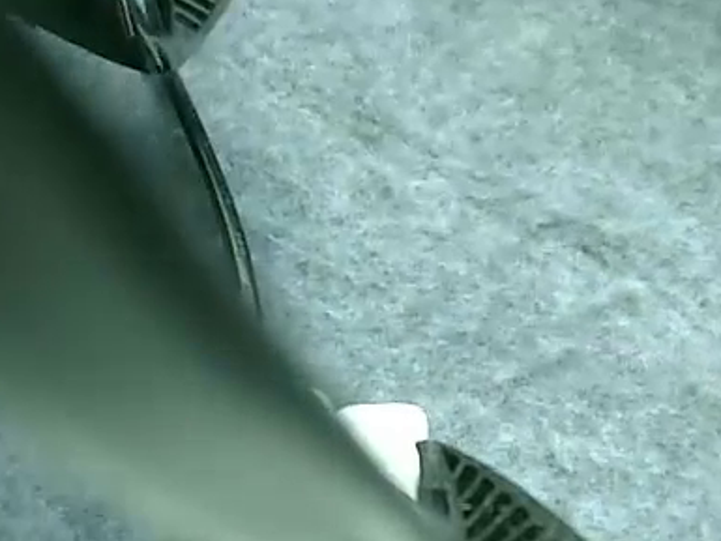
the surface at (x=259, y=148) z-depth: 22 centimetres
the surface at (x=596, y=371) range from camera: 19 centimetres
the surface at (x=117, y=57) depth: 19 centimetres
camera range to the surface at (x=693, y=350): 19 centimetres
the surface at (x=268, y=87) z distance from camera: 22 centimetres
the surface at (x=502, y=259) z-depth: 20 centimetres
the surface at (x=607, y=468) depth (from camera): 19 centimetres
